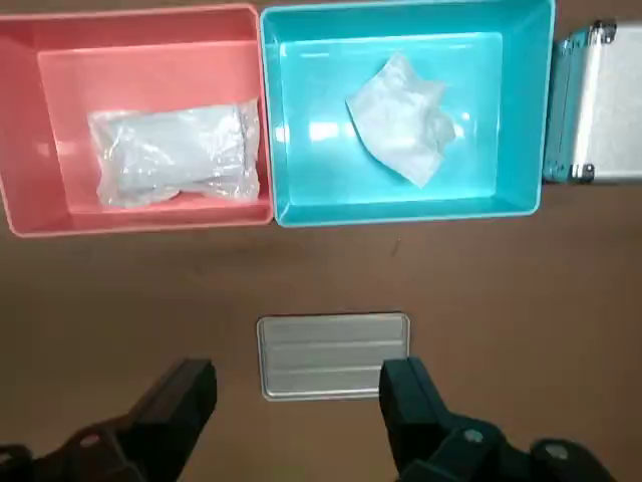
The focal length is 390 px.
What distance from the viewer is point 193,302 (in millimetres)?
596

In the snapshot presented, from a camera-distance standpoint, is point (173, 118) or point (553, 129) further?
point (173, 118)

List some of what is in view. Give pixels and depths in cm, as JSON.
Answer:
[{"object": "small grey ribbed plate", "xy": [331, 352], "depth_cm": 61.6}, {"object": "desk", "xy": [502, 300], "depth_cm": 60.1}, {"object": "pink box", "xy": [130, 216], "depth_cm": 54.6}, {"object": "wrapped mask", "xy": [173, 154], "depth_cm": 53.1}, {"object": "blue box", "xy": [401, 213], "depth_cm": 51.0}]

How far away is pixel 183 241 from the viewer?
575 mm

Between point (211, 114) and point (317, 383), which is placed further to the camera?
point (317, 383)

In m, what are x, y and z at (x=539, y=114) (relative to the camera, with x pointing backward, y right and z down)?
(-0.459, 0.257, -0.155)

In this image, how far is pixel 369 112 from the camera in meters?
0.525

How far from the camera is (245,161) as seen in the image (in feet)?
1.757

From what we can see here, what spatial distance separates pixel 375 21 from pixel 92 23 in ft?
1.073

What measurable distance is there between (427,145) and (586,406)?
517 millimetres

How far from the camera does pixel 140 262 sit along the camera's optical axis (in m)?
0.581

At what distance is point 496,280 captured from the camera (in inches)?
23.37

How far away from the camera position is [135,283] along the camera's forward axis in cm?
58.9

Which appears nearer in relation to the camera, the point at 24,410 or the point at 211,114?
the point at 211,114

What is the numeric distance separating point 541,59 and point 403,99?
16.3cm

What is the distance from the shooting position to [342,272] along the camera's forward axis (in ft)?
1.930

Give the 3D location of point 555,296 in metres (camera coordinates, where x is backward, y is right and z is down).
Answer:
(-0.600, 0.360, 0.080)

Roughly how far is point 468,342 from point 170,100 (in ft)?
1.882
